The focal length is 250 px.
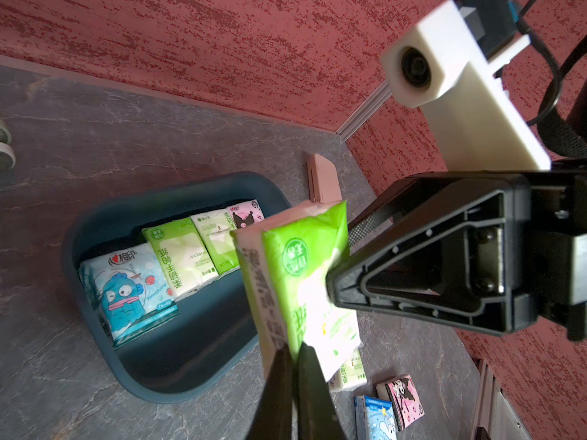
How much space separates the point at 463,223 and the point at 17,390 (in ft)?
0.959

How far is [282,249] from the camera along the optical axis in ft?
0.275

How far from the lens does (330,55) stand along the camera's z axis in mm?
533

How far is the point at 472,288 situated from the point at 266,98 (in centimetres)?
54.3

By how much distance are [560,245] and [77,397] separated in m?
0.304

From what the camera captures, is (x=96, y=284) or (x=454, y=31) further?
(x=96, y=284)

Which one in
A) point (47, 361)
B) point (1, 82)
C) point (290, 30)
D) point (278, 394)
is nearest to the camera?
point (278, 394)

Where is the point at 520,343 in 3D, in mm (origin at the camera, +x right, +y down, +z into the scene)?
(559, 284, 609)

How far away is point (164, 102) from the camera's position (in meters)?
0.387

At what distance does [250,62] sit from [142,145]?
25.3 centimetres

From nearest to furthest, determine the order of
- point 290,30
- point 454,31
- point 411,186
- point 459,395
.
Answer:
1. point 454,31
2. point 411,186
3. point 290,30
4. point 459,395

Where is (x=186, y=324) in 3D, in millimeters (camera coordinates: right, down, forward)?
(-110, 100, 257)

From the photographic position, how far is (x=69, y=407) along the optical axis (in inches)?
7.26

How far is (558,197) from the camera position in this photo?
3.80 inches

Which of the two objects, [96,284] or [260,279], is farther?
[96,284]

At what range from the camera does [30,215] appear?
0.222 meters

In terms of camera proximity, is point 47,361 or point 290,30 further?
point 290,30

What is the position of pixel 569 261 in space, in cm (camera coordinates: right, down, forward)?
(10.3, 1.4, 9.2)

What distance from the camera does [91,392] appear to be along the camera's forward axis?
0.195 meters

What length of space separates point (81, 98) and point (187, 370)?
1.057 feet

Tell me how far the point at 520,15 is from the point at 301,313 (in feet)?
0.504

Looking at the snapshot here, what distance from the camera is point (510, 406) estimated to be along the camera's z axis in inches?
24.58

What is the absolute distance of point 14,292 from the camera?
194 mm
